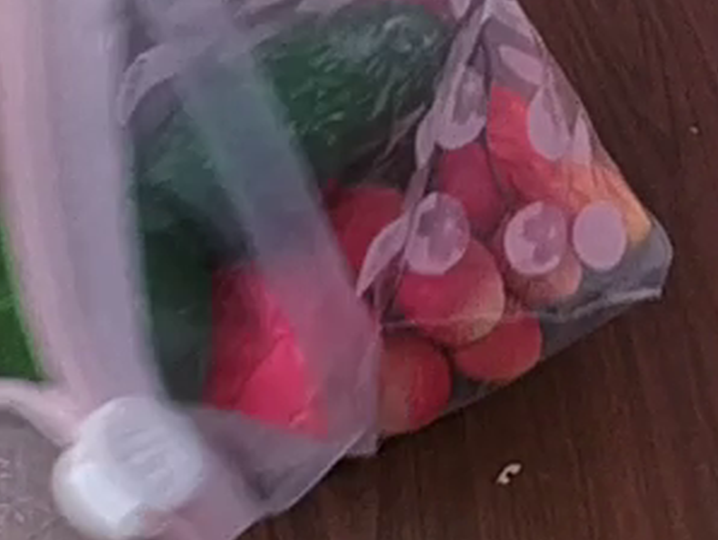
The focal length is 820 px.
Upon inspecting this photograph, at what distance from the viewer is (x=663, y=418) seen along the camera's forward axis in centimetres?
35.0

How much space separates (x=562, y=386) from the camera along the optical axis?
35.5cm

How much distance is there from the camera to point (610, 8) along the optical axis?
466mm

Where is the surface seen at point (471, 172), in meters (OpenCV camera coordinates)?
(0.038, -0.033, 0.273)

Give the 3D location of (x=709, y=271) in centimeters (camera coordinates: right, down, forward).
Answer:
(17.6, 0.0, 38.5)

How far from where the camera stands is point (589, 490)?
33.4cm

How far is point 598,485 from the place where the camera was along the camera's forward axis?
0.335m

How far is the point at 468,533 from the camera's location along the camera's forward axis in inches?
12.77

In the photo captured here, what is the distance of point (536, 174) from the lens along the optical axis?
28.0 cm

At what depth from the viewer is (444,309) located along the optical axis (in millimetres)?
273

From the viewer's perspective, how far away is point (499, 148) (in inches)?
10.87

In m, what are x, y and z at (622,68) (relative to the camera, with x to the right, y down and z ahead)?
(0.150, -0.116, 0.444)
